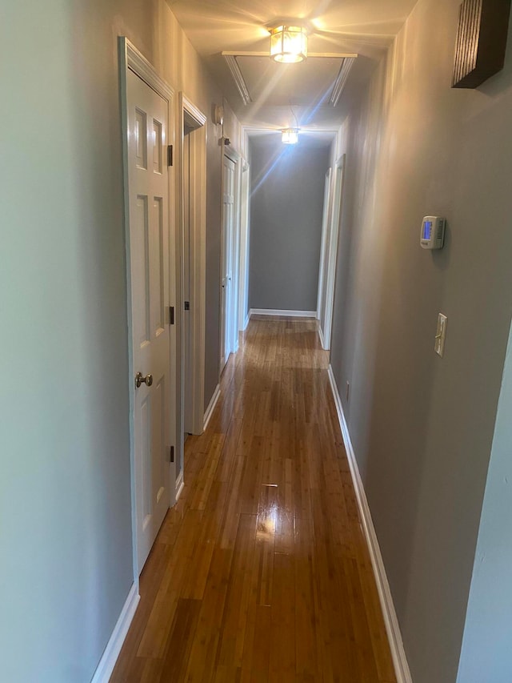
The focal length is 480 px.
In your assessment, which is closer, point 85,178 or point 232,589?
point 85,178

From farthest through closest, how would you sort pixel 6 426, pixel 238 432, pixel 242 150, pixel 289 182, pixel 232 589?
pixel 289 182
pixel 242 150
pixel 238 432
pixel 232 589
pixel 6 426

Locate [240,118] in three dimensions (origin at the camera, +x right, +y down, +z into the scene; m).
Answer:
(-0.15, -2.11, 4.53)

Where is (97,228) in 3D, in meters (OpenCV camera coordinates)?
(-0.45, -0.32, 1.37)

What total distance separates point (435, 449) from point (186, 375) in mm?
2085

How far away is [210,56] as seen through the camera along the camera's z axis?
269 centimetres

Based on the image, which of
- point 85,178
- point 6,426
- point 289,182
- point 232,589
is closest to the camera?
point 6,426

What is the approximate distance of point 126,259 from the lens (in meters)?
1.62

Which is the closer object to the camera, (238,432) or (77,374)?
(77,374)

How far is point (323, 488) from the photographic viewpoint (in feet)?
9.28

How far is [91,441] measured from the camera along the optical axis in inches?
55.6

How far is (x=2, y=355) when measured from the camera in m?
0.93

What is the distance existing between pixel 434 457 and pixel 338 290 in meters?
3.17

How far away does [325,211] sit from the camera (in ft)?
22.0

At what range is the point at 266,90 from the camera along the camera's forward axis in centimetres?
339

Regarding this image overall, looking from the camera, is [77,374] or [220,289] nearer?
[77,374]

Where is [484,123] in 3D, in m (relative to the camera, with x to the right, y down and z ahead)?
(0.56, -0.53, 1.17)

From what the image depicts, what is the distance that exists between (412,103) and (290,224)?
213 inches

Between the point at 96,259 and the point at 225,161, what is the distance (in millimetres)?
2953

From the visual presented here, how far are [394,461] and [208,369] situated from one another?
76.5 inches

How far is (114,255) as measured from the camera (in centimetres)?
152

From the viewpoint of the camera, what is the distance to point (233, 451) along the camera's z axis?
10.6 ft

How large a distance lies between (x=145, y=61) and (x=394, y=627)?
2.24 metres
